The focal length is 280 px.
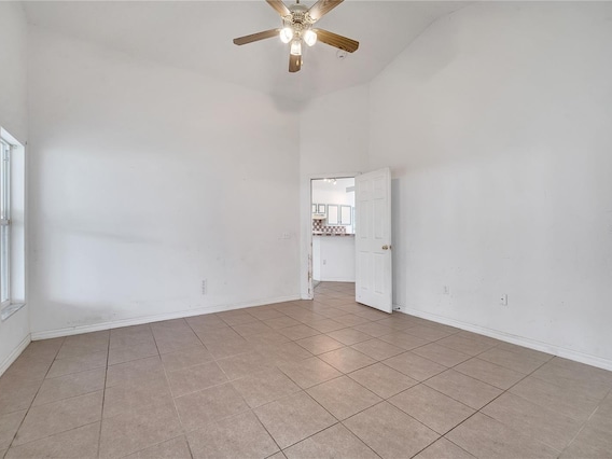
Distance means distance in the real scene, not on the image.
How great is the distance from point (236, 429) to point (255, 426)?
4.5 inches

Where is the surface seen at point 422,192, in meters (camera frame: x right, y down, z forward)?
(1.58, -0.50, 3.87)

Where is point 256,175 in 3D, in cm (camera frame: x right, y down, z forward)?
(-77, -85, 442)

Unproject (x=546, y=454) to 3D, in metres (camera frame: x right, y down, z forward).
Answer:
(1.27, 1.19, 1.52)

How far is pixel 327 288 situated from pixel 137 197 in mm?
3768

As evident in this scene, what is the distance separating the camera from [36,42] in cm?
298

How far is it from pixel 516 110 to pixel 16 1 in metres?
4.96

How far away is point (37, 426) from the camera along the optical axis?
1693 millimetres

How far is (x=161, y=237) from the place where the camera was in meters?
3.65

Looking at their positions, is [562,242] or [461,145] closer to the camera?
[562,242]

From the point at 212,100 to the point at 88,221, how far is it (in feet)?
7.36

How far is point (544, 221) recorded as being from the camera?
2.77m

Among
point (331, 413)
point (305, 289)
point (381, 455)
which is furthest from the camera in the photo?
point (305, 289)

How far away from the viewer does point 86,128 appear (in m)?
3.23

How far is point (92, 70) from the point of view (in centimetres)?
327

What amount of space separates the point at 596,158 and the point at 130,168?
475 centimetres

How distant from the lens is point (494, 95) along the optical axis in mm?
3116

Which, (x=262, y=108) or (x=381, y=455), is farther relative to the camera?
(x=262, y=108)

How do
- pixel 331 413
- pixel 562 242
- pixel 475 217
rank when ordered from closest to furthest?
1. pixel 331 413
2. pixel 562 242
3. pixel 475 217

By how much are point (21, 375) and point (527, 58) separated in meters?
5.38

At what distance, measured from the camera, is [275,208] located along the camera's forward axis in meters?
4.58

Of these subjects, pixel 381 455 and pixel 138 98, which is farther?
pixel 138 98

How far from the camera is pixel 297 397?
2007 millimetres
